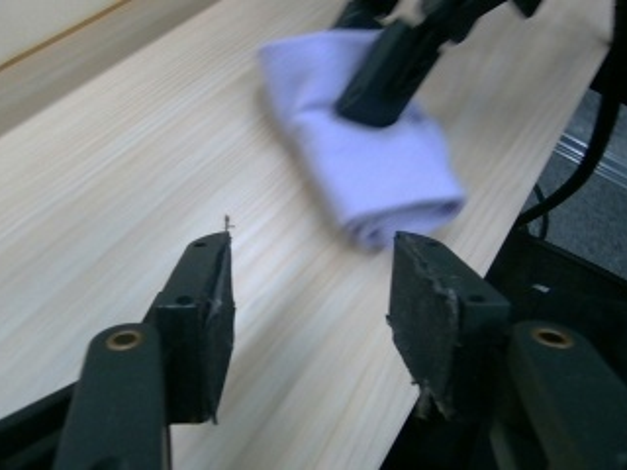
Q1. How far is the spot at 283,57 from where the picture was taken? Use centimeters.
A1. I'd estimate 16.4 cm.

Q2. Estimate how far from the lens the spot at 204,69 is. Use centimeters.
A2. About 19.6 cm.

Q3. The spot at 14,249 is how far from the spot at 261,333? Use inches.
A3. Straight line: 3.5 in.

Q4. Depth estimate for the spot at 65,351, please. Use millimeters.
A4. Maybe 122 mm.

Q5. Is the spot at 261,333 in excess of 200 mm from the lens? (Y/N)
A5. N

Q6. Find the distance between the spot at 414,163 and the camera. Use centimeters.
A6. Roughly 15.7 cm.

